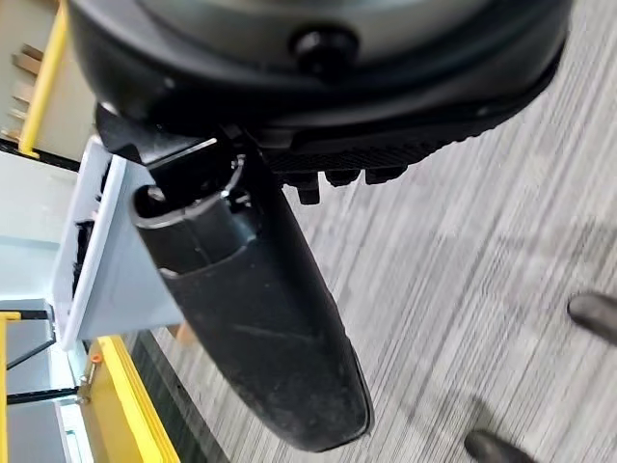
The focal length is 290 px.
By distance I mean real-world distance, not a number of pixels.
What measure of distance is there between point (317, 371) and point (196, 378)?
4.172 feet

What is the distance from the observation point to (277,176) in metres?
0.086

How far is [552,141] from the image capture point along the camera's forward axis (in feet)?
1.788

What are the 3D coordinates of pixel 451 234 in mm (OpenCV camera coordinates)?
(314, -10, 631)

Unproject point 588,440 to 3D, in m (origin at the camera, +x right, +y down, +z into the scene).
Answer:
(0.443, 0.315, 0.443)

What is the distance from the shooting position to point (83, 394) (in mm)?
1367

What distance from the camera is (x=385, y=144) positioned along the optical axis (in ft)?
0.216

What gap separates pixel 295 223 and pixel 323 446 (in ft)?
0.250

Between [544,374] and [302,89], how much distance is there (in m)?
0.652

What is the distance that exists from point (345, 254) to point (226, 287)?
73.9 centimetres

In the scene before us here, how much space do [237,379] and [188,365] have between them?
1318 millimetres

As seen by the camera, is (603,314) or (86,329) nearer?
(603,314)

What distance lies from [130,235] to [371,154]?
809mm

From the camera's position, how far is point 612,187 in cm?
47.7

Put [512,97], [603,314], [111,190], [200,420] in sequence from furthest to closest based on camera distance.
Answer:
[200,420] → [111,190] → [603,314] → [512,97]

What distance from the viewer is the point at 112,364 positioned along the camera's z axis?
121.1cm

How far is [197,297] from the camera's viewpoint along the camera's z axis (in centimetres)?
7.7

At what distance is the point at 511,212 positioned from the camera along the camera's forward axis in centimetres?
56.6

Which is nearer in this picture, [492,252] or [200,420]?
[492,252]

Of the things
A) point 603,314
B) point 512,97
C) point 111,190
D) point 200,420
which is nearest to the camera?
point 512,97

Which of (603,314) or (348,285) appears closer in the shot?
(603,314)

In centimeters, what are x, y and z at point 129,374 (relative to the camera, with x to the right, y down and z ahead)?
(-67.4, 51.8, 112.1)

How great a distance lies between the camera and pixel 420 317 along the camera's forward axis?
640 millimetres
